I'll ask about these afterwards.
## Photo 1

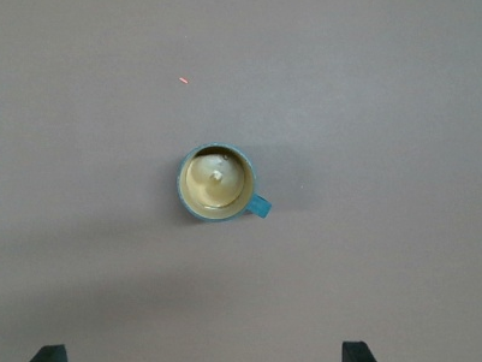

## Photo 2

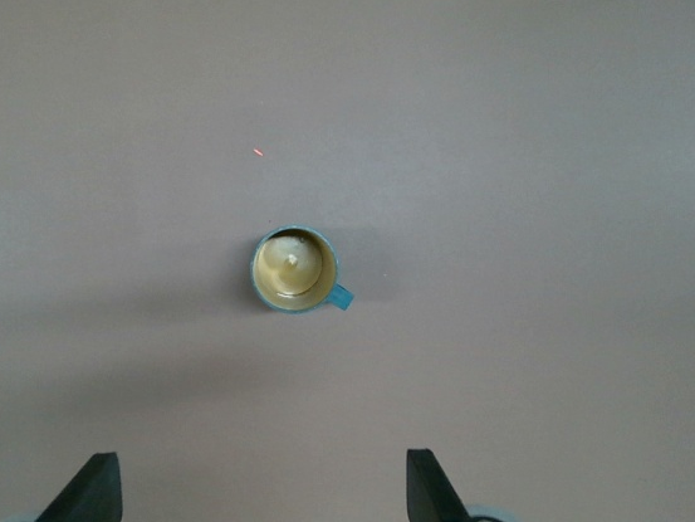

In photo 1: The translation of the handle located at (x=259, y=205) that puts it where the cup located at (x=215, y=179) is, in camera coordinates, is 53 mm left, 31 mm up and 12 mm forward.
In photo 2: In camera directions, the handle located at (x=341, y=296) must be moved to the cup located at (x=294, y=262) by 50 mm left, 37 mm up and 14 mm forward.
